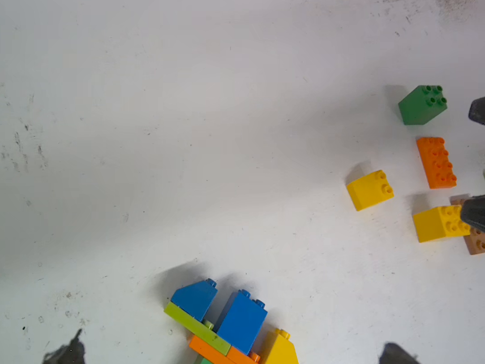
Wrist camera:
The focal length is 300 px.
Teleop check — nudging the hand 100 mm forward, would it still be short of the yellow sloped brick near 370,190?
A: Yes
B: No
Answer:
A: Yes
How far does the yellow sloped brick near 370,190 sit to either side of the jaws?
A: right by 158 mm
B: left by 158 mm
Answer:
A: right by 158 mm
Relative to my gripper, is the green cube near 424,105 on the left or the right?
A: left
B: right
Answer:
B: right
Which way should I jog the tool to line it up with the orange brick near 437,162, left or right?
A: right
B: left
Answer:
A: right
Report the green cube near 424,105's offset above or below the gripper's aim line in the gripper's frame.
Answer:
up by 7 mm
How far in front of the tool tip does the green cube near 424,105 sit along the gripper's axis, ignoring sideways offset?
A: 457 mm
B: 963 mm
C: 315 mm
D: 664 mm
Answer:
C: 315 mm
